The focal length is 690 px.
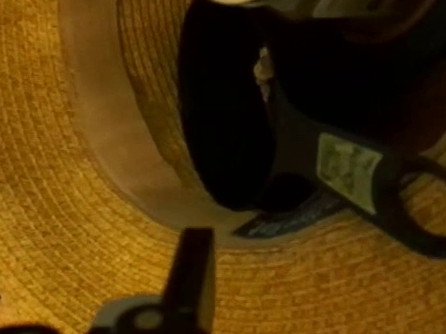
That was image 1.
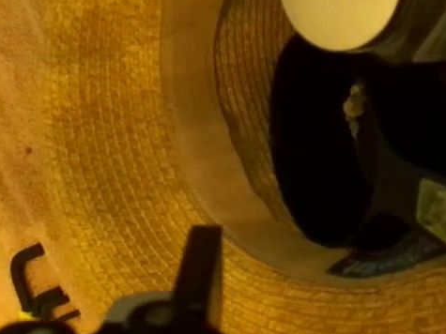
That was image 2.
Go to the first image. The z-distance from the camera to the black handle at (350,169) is 18.2 cm.
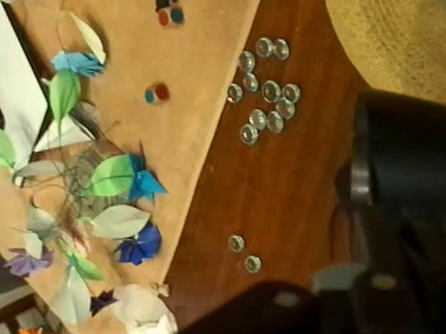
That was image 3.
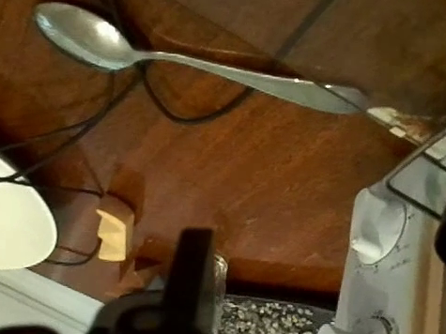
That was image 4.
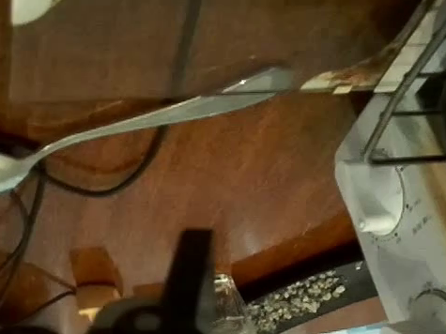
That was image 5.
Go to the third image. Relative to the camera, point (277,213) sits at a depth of 69.2 cm.
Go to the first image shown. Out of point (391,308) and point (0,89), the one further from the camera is point (0,89).
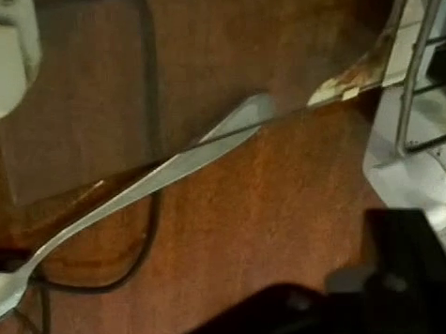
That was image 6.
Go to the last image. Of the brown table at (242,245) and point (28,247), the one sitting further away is the brown table at (242,245).
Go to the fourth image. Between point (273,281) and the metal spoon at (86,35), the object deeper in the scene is point (273,281).
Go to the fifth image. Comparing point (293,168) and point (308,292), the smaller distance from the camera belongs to point (293,168).
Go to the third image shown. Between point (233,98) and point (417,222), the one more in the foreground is point (417,222).
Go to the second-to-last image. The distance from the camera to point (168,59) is 31.8 cm.
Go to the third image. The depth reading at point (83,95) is 87.4 cm.
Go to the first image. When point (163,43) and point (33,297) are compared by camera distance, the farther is point (163,43).
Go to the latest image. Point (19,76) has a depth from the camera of 19.1 cm.
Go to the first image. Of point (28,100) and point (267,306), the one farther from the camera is point (28,100).
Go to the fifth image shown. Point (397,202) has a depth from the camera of 30.5 cm.
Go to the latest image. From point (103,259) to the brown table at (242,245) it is 8.5 cm.
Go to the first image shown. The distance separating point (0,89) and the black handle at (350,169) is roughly 15.9 cm.
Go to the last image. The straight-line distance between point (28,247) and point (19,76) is 13.8 cm.
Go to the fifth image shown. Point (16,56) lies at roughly 29.4 cm from the camera.
